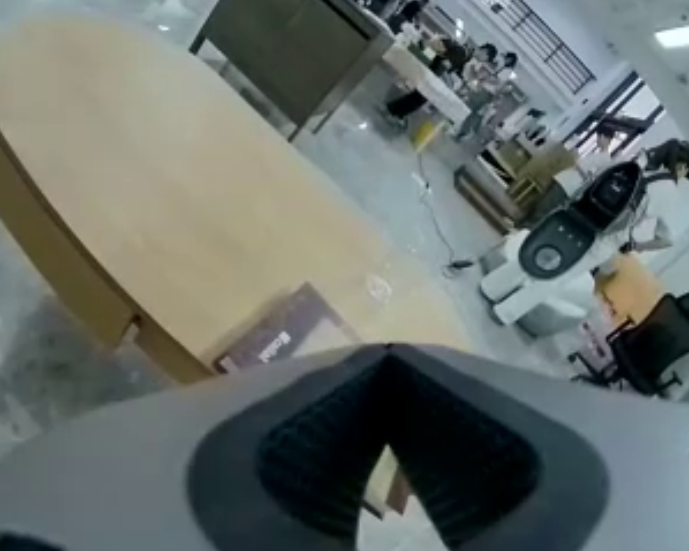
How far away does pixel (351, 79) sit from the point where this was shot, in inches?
58.8 inches
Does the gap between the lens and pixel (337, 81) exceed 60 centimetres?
yes
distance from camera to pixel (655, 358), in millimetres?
2110 millimetres
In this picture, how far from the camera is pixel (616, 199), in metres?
1.461 metres
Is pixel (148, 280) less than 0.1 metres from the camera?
no
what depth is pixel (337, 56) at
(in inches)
51.0 inches
